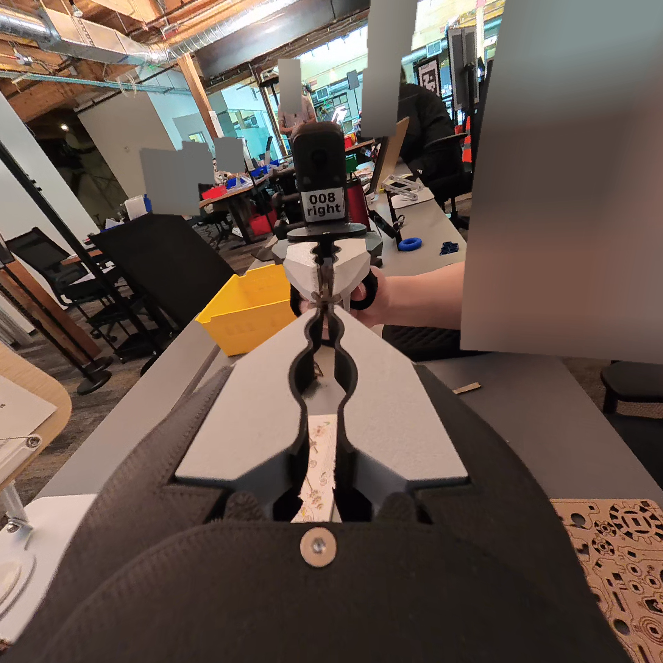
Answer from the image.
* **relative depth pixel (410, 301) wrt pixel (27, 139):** -4.01 m
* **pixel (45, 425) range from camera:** 0.35 m
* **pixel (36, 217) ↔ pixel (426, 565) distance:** 6.13 m
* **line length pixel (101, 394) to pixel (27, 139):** 4.77 m
